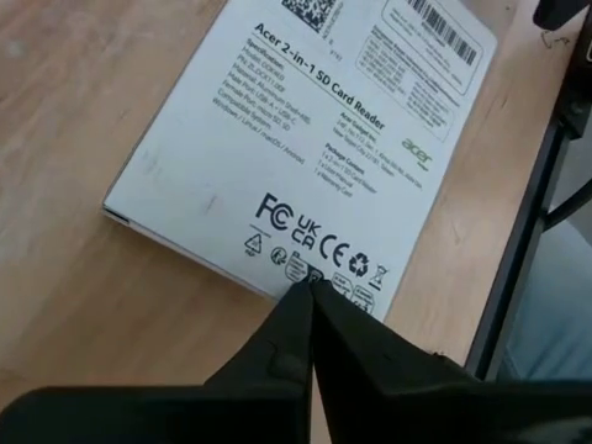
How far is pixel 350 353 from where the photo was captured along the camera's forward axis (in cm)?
6.8

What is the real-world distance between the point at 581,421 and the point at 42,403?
0.159 ft

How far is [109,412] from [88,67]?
75 millimetres

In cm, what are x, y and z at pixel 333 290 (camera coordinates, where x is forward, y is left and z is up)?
(10.0, -0.9, -1.7)

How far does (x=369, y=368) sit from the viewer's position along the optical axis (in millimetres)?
62

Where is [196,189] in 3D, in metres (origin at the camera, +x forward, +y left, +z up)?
(0.091, 0.023, 0.008)

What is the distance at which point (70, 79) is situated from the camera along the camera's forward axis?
0.08m

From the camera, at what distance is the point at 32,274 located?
0.255 feet

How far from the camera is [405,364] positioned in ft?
0.21

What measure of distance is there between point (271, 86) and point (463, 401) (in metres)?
0.08

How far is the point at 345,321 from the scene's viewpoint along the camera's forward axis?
0.08 m

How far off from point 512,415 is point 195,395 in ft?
0.09

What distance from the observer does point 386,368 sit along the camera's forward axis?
2.45 inches

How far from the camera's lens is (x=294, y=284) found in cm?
10.3

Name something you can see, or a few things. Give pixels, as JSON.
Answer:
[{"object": "black frame rail", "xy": [530, 234]}, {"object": "packet", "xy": [300, 136]}]
